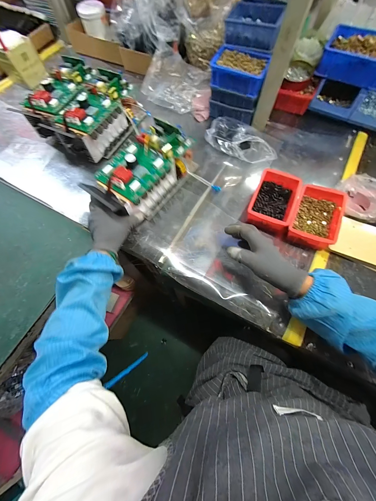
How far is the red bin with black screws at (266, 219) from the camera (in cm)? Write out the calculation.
Edges: (283, 172), (262, 230)
Physical size ≈ 15.4 cm
Apparent size = sqrt((283 - 262)^2 + (230 - 172)^2) = 62 px
Focal length ≈ 200 px
Depth = focal length * physical size / apparent size = 200 * 15.4 / 62 = 49.7 cm
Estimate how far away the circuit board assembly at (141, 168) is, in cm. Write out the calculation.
Edges: (177, 129), (106, 208)
Physical size ≈ 26.1 cm
Apparent size = sqrt((177 - 106)^2 + (208 - 129)^2) = 106 px
Depth = focal length * physical size / apparent size = 200 * 26.1 / 106 = 49.2 cm
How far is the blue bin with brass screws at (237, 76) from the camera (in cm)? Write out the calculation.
Edges: (210, 61), (265, 77)
Physical size ≈ 15.7 cm
Apparent size = sqrt((265 - 210)^2 + (77 - 61)^2) = 57 px
Depth = focal length * physical size / apparent size = 200 * 15.7 / 57 = 55.1 cm
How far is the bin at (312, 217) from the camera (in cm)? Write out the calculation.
Edges: (326, 187), (308, 247)
Physical size ≈ 14.5 cm
Apparent size = sqrt((326 - 308)^2 + (247 - 187)^2) = 63 px
Depth = focal length * physical size / apparent size = 200 * 14.5 / 63 = 46.0 cm
